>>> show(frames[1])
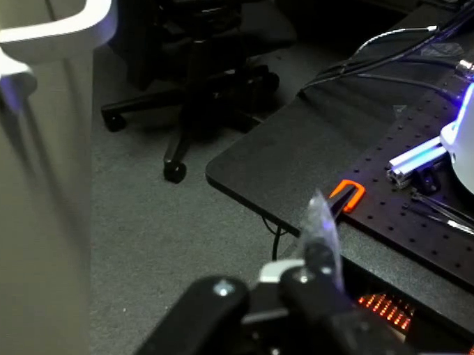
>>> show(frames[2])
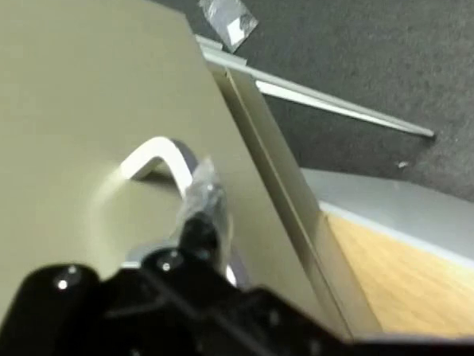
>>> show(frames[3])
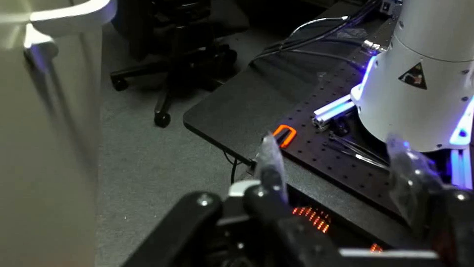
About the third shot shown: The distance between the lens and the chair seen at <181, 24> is 1.4 meters.
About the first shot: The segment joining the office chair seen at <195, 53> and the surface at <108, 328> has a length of 0.8 meters.
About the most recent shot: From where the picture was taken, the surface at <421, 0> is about 0.4 meters away.
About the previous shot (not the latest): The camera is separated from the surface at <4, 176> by 0.3 meters.
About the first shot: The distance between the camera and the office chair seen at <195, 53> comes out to 1.5 meters.
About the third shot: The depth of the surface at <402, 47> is 0.4 meters.
